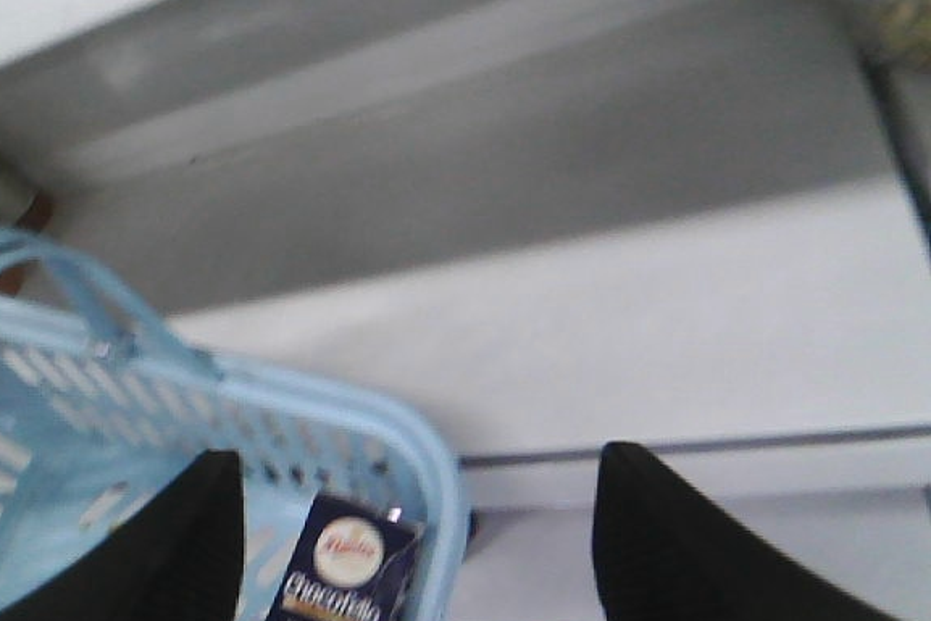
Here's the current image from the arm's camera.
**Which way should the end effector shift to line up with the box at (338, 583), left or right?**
Left.

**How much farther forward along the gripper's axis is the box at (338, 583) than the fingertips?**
11.9 cm.

